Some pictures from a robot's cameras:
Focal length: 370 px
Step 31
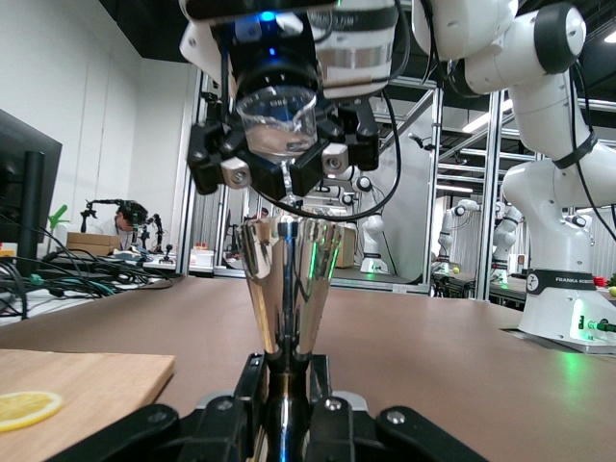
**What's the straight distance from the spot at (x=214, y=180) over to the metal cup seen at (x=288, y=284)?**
Roughly 21.9 cm

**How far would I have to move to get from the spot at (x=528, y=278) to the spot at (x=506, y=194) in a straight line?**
Roughly 19.8 cm

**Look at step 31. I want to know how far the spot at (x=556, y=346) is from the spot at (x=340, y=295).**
Roughly 68.1 cm

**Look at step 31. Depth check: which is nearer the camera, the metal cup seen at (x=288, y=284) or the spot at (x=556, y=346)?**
The metal cup seen at (x=288, y=284)

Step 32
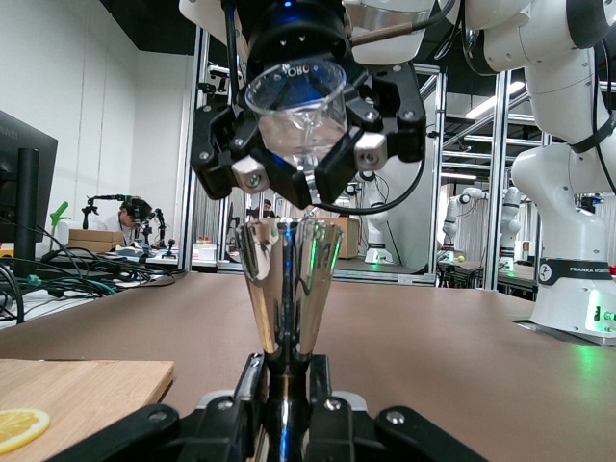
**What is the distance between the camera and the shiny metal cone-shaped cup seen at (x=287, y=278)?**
Roughly 12.6 cm

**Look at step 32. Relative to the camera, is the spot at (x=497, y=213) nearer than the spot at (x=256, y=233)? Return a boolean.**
False

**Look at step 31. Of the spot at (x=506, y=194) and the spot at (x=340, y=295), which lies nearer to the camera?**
The spot at (x=506, y=194)

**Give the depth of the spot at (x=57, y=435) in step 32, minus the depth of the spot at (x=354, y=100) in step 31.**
-8.9 cm

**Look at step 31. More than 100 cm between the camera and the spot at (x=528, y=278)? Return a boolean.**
False

